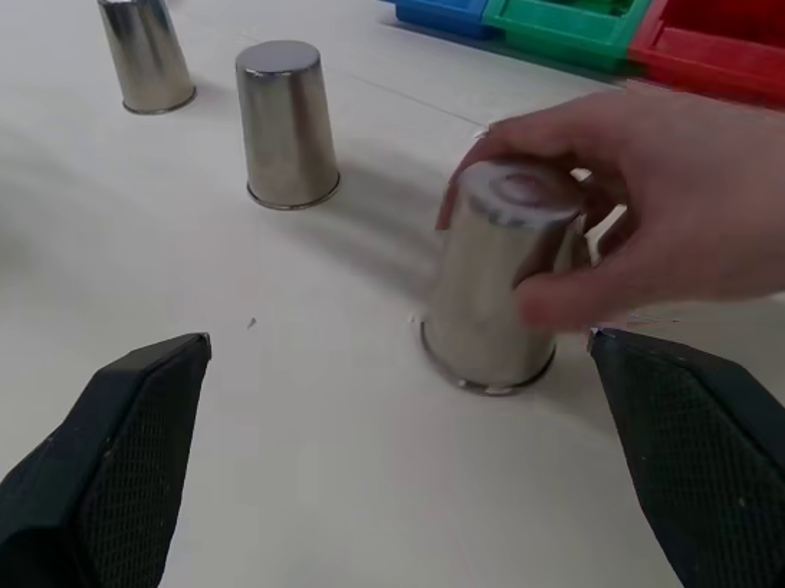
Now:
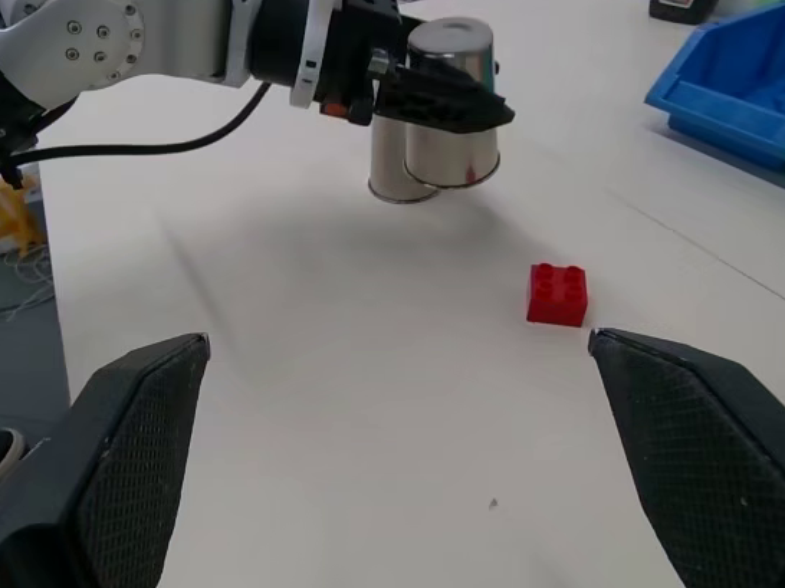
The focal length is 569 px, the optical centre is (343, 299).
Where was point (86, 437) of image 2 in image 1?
on the gripper
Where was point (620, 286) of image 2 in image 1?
[358, 143]
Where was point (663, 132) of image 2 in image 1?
[393, 24]
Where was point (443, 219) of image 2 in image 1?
[198, 121]
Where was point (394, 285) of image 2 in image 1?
[153, 182]
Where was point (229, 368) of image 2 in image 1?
out of view
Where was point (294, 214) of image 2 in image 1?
[47, 143]
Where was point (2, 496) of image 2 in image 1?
on the gripper
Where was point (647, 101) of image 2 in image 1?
out of view
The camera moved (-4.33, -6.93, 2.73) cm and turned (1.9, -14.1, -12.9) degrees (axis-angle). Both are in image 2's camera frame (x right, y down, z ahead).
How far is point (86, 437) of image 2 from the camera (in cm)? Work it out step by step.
Match in image 1: it moves with the camera, so can't triangulate
Estimated depth: about 6.5 cm
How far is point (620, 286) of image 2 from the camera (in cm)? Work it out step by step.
Match in image 1: (358, 143)
Lens distortion: small
With the camera's turn undone = (358, 143) rotated by (-1.9, 14.1, 12.9) degrees = (534, 180)
Disparity in y = 180 - 286 = -106 px
Pixels from centre = 180 - 299 = -119 px
Depth = (focal length * move down - pixels from centre * move ahead) / disparity = (569 * (-6.93) - (-119) * 2.73) / (-106) = (-3943.17 - (-324.87)) / (-106) = -3618.3 / (-106) = 34.1 cm
